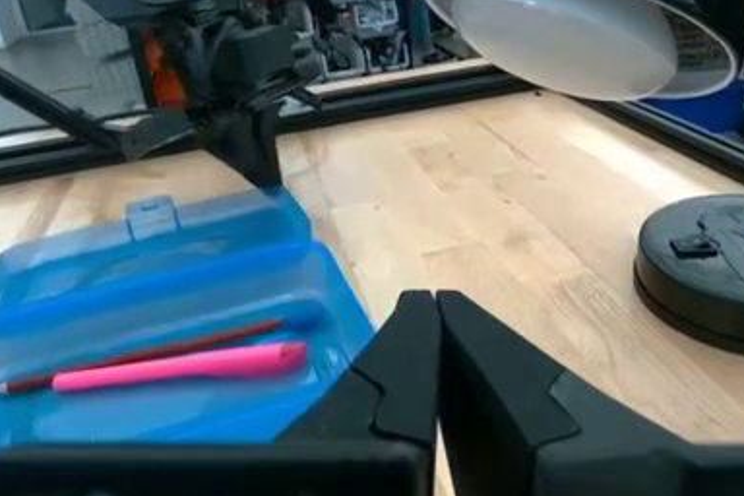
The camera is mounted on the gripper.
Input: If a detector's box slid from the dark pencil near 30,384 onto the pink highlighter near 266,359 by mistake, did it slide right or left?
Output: right
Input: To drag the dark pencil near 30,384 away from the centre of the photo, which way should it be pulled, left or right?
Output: left
